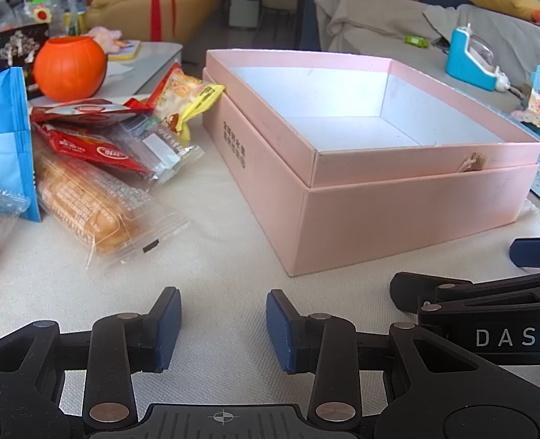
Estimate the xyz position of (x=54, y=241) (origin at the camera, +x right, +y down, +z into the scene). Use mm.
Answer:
(-117, 13, 186)

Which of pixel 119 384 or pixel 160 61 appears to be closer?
pixel 119 384

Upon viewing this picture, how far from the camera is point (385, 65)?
1.193 feet

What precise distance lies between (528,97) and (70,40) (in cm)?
118.4

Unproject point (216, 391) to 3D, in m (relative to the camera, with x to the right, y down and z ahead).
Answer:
(-0.019, 0.064, 0.132)

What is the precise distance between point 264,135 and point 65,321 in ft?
0.419

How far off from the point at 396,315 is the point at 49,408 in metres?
0.145

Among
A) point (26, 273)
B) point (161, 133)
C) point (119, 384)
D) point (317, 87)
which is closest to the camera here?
point (119, 384)

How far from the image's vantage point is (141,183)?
0.233 m

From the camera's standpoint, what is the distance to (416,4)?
1589 mm

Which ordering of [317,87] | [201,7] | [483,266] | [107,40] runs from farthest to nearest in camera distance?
[201,7]
[107,40]
[317,87]
[483,266]

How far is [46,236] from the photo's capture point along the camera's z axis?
18.7cm

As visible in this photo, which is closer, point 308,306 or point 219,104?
point 308,306

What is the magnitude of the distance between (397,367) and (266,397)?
2.60 inches

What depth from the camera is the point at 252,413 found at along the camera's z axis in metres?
0.062

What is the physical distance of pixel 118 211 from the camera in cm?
17.2

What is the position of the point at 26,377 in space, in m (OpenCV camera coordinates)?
(-0.047, 0.032, 0.060)

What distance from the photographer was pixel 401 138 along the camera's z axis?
1.138 ft

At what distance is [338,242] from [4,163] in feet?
0.601

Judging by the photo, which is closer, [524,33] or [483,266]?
[483,266]

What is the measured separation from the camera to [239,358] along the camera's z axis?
14.6 cm

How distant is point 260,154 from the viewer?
0.634 feet
